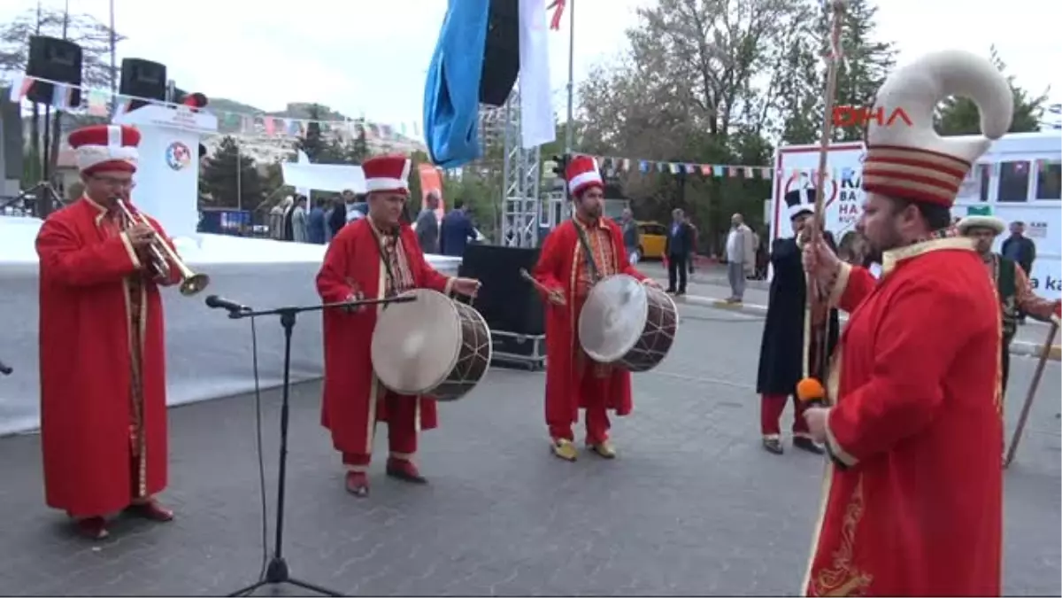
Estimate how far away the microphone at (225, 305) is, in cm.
383.2
